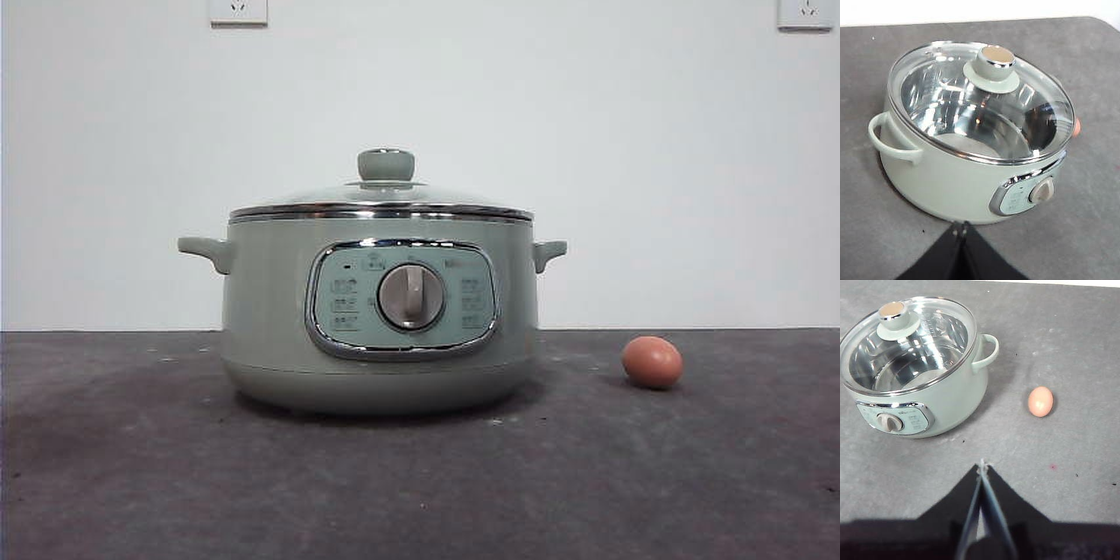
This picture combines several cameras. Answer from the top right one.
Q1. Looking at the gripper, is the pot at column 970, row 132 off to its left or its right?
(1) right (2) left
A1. 1

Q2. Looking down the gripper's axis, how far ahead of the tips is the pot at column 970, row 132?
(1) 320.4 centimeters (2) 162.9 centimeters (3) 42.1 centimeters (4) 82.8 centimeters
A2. 3

